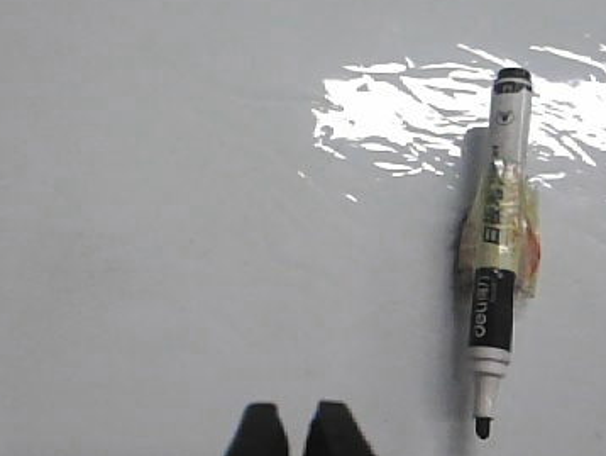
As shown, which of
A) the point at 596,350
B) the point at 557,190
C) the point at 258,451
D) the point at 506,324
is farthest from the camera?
the point at 557,190

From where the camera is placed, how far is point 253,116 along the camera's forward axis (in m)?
0.333

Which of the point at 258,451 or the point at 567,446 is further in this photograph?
the point at 567,446

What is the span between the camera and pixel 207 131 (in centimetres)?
33.0

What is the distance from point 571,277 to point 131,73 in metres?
0.190

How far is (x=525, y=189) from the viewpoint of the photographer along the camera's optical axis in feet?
1.006

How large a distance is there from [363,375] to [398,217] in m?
0.063

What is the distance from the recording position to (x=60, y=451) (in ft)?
0.935

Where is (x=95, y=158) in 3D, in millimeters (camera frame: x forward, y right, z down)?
(322, -80, -27)

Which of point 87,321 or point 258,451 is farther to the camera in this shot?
point 87,321

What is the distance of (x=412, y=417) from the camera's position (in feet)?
0.978

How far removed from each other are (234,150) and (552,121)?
13.0cm

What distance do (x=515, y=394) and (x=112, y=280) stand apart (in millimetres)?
152

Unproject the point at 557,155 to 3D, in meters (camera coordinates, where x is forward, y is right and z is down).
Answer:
(0.337, 0.102, -0.029)

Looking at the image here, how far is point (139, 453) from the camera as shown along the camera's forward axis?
11.29 inches

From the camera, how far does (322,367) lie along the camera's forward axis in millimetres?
302

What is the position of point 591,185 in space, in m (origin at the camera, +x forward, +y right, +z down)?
(0.333, 0.115, -0.017)

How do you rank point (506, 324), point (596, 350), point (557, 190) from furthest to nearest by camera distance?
point (557, 190) → point (596, 350) → point (506, 324)

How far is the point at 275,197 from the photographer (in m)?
0.322

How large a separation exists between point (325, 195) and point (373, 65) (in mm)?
62

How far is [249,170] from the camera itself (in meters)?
0.325

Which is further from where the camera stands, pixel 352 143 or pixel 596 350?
pixel 352 143

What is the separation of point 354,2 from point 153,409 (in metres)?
0.186
